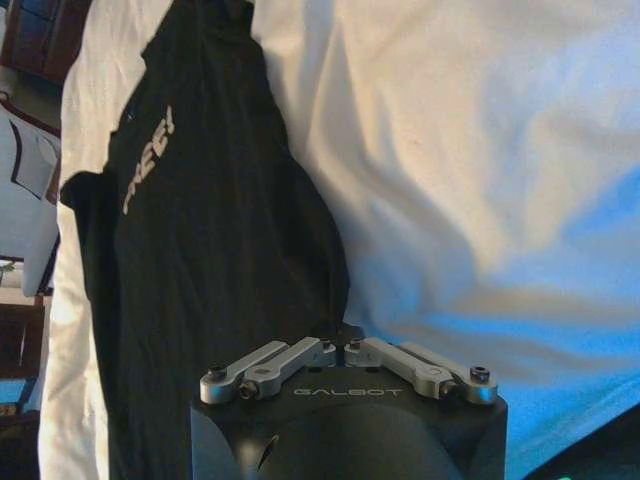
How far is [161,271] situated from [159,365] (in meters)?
0.107

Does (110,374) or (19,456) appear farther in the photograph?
(19,456)

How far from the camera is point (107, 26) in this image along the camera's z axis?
102.4cm

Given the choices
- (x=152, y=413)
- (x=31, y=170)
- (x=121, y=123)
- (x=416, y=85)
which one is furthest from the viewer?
(x=31, y=170)

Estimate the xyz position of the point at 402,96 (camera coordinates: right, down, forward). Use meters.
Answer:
(0.058, -0.097, 0.259)

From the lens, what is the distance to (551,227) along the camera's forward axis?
0.190 m

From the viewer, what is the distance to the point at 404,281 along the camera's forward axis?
9.52 inches

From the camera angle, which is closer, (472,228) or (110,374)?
(472,228)

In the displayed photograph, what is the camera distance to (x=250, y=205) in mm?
329

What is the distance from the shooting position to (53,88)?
2.939 metres

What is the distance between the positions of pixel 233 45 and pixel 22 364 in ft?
16.743

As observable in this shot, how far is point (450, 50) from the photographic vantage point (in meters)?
0.236

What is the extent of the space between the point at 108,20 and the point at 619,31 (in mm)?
1203

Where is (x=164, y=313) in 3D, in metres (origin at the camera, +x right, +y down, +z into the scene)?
(-0.170, 0.080, 0.441)

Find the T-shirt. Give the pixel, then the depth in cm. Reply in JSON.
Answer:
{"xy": [221, 251], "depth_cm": 36.3}

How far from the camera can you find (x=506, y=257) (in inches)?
8.00

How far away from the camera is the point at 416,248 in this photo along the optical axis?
239mm

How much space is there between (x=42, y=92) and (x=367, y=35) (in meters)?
3.361
